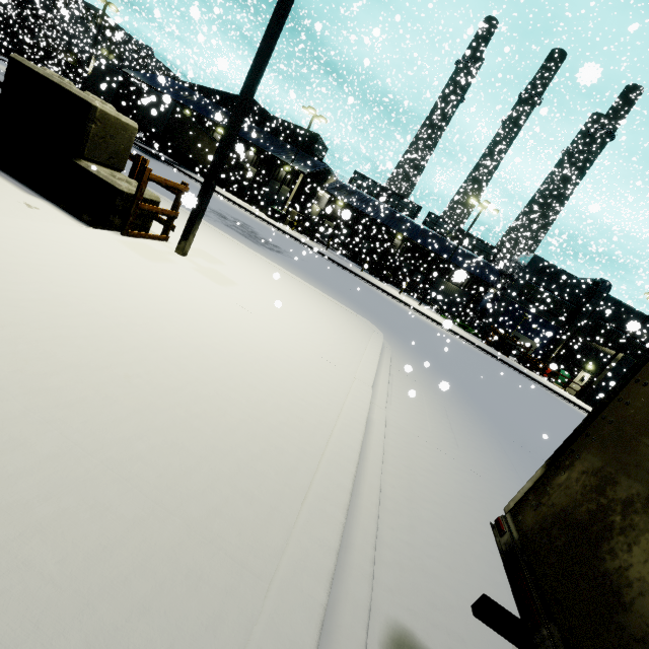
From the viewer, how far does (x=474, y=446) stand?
630cm

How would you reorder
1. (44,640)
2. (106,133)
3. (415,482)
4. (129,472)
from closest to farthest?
(44,640) < (129,472) < (415,482) < (106,133)

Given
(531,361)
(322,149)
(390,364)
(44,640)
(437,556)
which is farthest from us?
(322,149)

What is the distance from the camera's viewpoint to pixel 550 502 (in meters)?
1.70

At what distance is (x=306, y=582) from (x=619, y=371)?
34.6 m

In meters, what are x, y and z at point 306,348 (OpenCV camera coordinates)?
(-0.30, 0.41, 5.55)

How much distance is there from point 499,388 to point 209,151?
32.1 meters

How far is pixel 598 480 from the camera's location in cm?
151

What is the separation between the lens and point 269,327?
5.54 metres

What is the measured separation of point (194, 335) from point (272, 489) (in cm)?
222

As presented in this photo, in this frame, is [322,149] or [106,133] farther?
[322,149]

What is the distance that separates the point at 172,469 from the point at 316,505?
1123 millimetres

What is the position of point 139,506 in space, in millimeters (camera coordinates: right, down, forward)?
(-1089, 1071, 1910)

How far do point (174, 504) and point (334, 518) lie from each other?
1.18 metres

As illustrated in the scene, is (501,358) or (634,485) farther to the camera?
(501,358)

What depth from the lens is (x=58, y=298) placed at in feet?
10.6

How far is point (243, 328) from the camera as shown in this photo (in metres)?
4.95

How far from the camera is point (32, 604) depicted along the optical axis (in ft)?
4.42

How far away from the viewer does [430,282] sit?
43.3m

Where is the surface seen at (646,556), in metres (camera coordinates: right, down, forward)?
(1.15, 0.83, 1.16)

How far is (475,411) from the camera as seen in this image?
8.62 m

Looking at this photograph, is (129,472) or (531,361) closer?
(129,472)

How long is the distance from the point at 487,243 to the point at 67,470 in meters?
49.4
